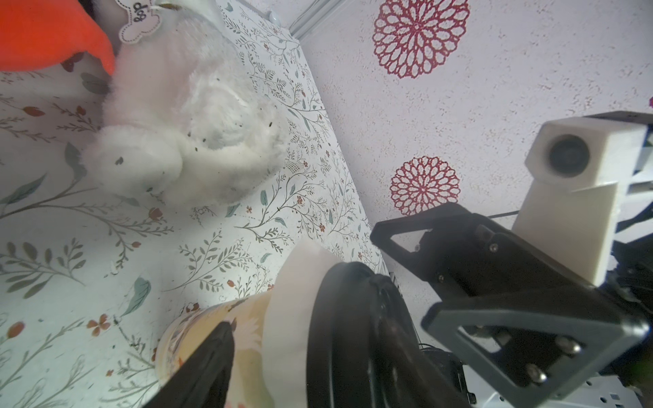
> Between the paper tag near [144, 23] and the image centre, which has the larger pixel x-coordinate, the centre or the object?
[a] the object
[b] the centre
b
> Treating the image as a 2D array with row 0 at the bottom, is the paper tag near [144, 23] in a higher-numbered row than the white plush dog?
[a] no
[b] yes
b
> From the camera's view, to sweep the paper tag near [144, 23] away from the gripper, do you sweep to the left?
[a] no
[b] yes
b
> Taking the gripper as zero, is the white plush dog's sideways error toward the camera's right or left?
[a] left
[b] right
a
